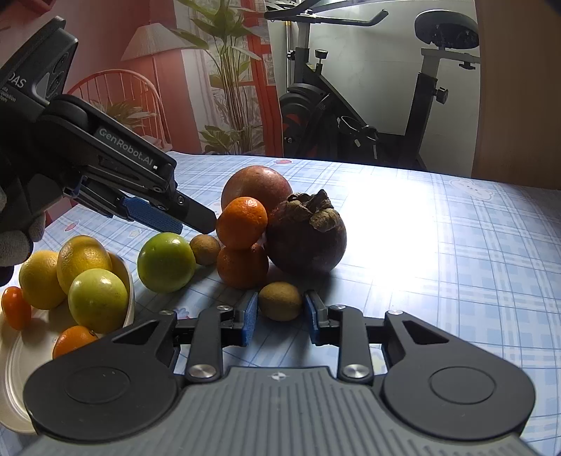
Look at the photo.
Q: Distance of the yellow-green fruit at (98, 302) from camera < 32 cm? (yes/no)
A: yes
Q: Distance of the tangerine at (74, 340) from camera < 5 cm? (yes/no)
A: no
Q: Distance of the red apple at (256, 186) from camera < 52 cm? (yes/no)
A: yes
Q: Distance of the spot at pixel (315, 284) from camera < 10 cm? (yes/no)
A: no
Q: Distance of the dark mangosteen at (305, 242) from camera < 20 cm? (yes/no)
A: yes
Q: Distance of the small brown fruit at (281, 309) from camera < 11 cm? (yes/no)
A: no
